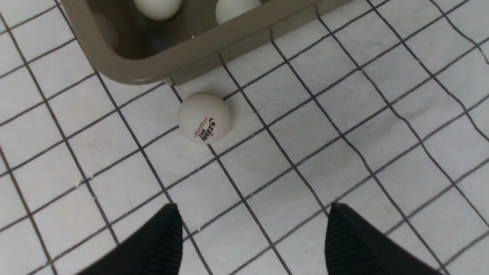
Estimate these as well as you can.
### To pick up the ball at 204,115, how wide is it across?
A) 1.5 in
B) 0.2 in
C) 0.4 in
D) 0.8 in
A

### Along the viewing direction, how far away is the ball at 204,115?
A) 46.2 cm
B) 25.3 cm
B

